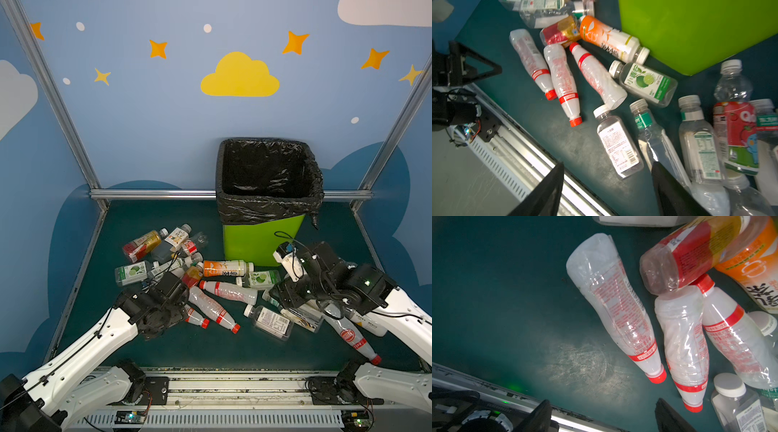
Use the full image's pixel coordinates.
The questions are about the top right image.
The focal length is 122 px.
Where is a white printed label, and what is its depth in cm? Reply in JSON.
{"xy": [619, 146], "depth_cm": 27.1}
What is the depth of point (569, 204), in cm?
31.1
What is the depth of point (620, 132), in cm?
27.3
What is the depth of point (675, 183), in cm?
7.0
